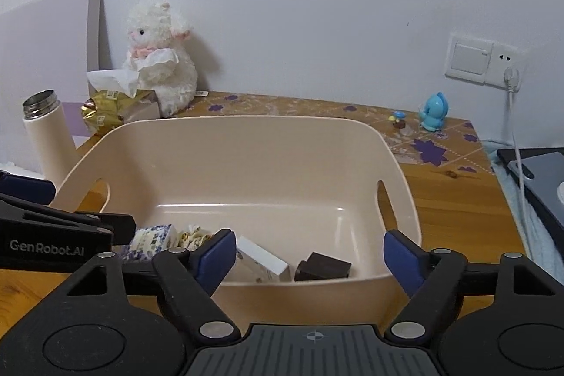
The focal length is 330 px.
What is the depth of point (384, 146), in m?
0.304
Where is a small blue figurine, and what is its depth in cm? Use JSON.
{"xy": [433, 113], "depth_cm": 56.1}
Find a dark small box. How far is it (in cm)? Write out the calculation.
Location: (317, 266)
Edges: (297, 267), (351, 263)
Size in pixels = √((351 - 297)² + (267 - 263)²) = 54 px
Physical size ≈ 5.0 cm
Distance from the camera = focal length × physical size / size in pixels = 330 × 5.0 / 54 = 30.6 cm
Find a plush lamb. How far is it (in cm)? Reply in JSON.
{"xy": [158, 30], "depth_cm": 52.7}
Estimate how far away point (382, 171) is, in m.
0.305
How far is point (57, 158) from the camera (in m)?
0.342
